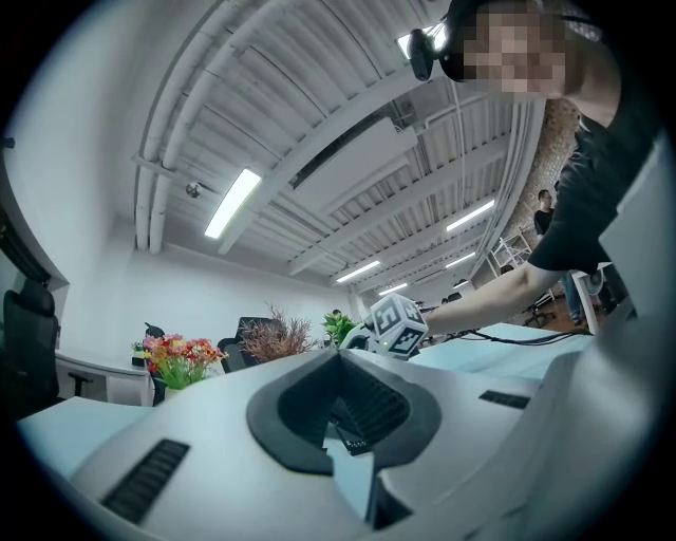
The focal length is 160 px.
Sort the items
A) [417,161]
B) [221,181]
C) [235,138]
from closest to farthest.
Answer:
[235,138] < [221,181] < [417,161]

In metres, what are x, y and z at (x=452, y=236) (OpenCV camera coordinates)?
(3.979, -1.175, 4.771)

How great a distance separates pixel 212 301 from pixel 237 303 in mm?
479

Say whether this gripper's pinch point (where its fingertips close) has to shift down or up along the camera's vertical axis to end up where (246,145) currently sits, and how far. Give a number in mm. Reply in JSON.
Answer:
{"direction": "up", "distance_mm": 1708}

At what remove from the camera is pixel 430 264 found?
18.167ft

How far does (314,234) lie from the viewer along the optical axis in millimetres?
3615

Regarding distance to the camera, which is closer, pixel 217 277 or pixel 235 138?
pixel 235 138

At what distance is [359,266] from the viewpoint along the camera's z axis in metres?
5.124

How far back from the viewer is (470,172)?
2.261 m

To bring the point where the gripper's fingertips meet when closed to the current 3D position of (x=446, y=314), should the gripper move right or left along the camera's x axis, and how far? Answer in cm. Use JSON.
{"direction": "right", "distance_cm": 21.3}

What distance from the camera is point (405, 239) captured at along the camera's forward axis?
4621 mm

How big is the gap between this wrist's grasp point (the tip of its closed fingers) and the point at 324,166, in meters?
2.246

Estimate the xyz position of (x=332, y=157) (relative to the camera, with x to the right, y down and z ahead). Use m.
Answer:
(-0.074, -1.426, 1.777)

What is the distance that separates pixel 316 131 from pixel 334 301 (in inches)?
189.51

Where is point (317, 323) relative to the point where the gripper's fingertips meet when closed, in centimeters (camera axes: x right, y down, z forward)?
(-60.0, 150.0, 429.5)

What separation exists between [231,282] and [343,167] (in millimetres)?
2938

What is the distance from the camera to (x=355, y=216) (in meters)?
3.389

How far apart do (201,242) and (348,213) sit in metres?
3.090

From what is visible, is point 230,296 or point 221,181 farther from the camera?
point 230,296

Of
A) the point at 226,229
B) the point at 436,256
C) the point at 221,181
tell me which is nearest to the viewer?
the point at 221,181

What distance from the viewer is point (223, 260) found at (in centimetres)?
288.5

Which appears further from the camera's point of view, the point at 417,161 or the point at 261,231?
the point at 261,231

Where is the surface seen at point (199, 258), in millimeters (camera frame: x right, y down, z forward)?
(-2660, -221, 2473)

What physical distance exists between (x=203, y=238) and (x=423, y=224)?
213.32 inches

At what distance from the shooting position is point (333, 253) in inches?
173.61

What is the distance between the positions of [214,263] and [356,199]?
3102mm

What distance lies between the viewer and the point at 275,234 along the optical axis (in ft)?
10.851
